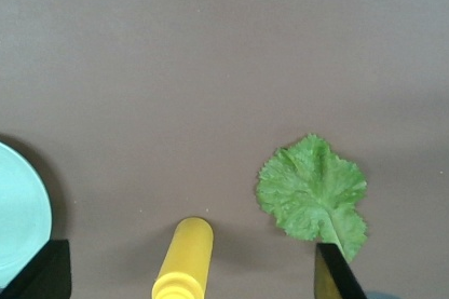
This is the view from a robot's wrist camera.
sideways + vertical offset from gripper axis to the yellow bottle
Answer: 1.0 in left, 5.0 in down.
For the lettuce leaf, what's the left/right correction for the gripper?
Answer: 4.6 in right.
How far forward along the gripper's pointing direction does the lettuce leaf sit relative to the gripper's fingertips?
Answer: 12.5 in.
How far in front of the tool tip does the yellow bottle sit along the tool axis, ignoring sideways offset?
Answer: 7.4 in.
